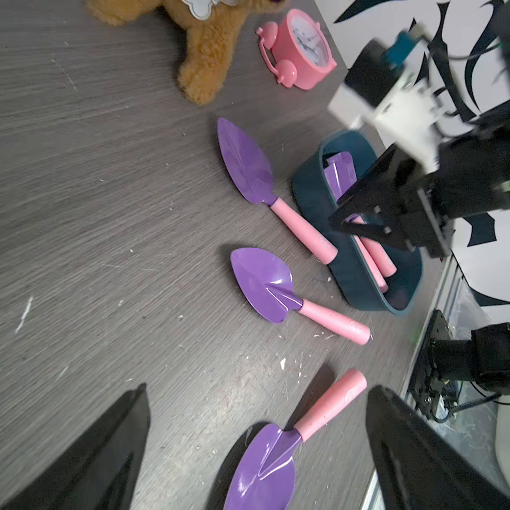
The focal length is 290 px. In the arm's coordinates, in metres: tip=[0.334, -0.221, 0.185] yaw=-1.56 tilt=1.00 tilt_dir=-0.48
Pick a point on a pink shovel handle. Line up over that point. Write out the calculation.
Pink shovel handle: at (351, 385)
Where the gripper would land: (125, 382)
Offset right in the picture ≈ 0.241 m
Offset up in the picture ≈ -0.011 m
Picture right, in the arm's axes = (cos(yaw), sin(yaw)) = (cos(-1.56), sin(-1.56)) = (0.011, -1.000)
Picture up, in the arm's axes = (-sin(yaw), cos(yaw)) = (1.000, 0.011)
Move = offset right × picture right + offset up × picture up = 0.241 × (0.011, -1.000) + (-0.011) × (1.000, 0.011) = (-0.008, -0.241) m
Target = tip + move = (0.334, -0.221) + (-0.008, -0.241) = (0.326, -0.462) m
Length of the move = √((-0.008)² + (-0.241)²) = 0.241 m
Lined up before moving (within 0.02 m)? 0.241 ≥ 0.02, so no
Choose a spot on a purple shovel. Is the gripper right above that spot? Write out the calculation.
Purple shovel: at (249, 171)
Where the gripper would land: (125, 382)
Offset right in the picture ≈ 0.107 m
Offset up in the picture ≈ 0.217 m
Picture right, in the arm's axes = (cos(yaw), sin(yaw)) = (cos(-1.56), sin(-1.56)) = (0.011, -1.000)
Picture up, in the arm's axes = (-sin(yaw), cos(yaw)) = (1.000, 0.011)
Move = offset right × picture right + offset up × picture up = 0.107 × (0.011, -1.000) + 0.217 × (1.000, 0.011) = (0.218, -0.105) m
Target = tip + move = (0.334, -0.221) + (0.218, -0.105) = (0.552, -0.326) m
Length of the move = √(0.218² + (-0.105)²) = 0.242 m
Lined up (within 0.02 m)? 0.242 ≥ 0.02, so no
